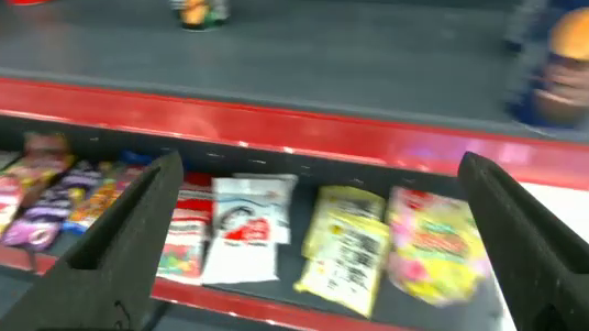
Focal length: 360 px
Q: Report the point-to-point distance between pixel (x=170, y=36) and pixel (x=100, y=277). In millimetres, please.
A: Roughly 468 mm in a straight line.
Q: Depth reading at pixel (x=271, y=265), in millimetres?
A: It's about 692 mm away.
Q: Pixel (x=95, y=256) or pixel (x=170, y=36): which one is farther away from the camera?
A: Pixel (x=170, y=36) is more distant.
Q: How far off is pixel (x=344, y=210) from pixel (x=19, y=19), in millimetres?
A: Roughly 645 mm in a straight line.
